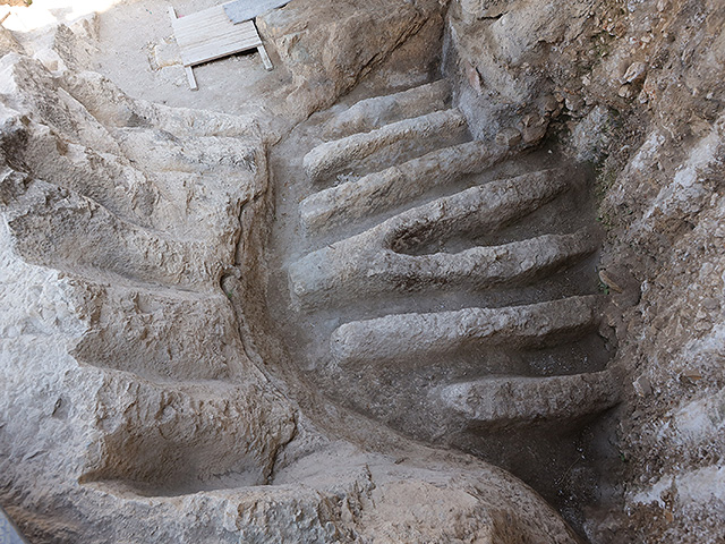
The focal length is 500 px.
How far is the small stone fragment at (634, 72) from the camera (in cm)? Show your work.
Edge pixels: (621, 82), (646, 64)
Physical span ~ 17.7 cm
Span in the image = sqrt((646 - 621)**2 + (82 - 64)**2) = 31 px
Distance = focal length * physical span / span in the image = 500 * 17.7 / 31 = 285.5 cm
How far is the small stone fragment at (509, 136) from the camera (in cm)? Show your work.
Edge pixels: (494, 137), (521, 137)
Physical span ~ 19.1 cm
Span in the image = 521 - 494 = 27 px
Distance = focal length * physical span / span in the image = 500 * 19.1 / 27 = 353.7 cm
